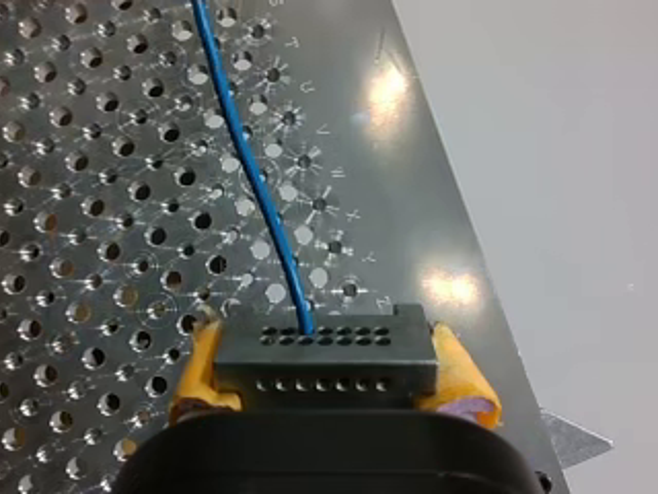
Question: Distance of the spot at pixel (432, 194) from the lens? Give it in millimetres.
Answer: 276

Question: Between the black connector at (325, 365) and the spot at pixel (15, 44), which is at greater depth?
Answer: spot at pixel (15, 44)

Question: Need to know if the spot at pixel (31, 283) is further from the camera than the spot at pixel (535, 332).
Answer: No

